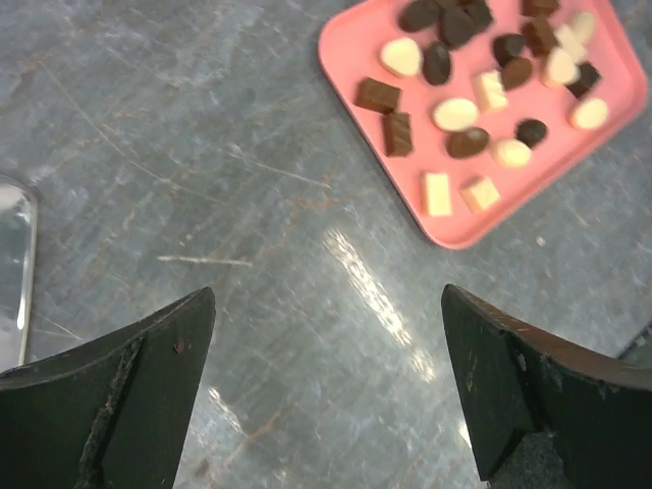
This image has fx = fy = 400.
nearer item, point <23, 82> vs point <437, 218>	Point <23, 82>.
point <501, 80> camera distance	0.362 m.
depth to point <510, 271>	0.374 m.
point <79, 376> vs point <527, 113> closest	Point <79, 376>.
